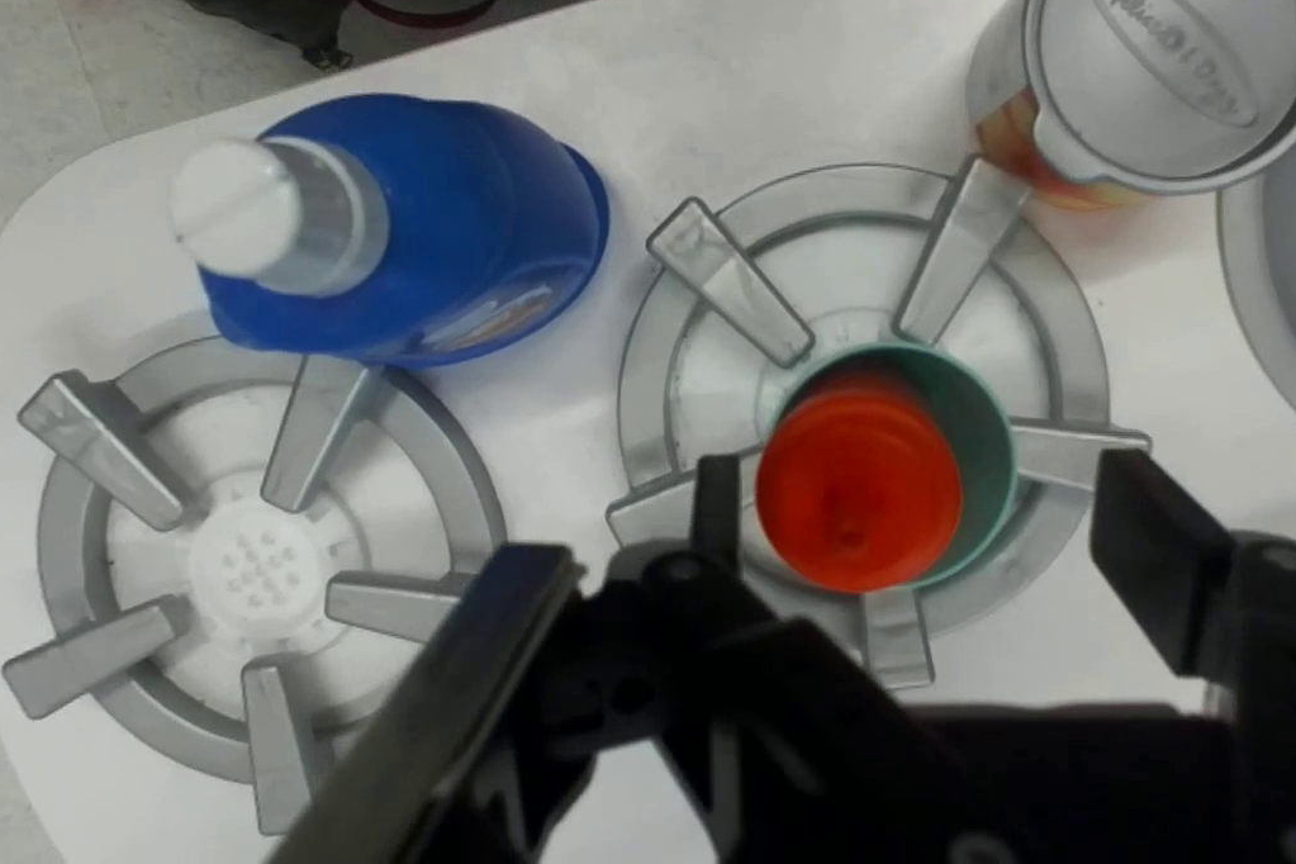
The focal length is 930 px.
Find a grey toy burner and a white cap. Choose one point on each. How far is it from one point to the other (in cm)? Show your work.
Grey toy burner: pixel (248, 593), depth ≈ 26.1 cm
White cap: pixel (276, 207), depth ≈ 13.2 cm
Gap across the image ≈ 11.0 cm
Depth gap = 26.1 − 13.2 = 12.9 cm
Total distance = √(gap across the image² + depth gap²) = √(11.0² + 12.9²) = 17.0 cm
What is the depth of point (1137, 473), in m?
0.150
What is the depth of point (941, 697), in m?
0.265
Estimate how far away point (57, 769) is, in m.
0.283
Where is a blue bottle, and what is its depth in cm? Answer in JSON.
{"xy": [389, 228], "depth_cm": 15.9}
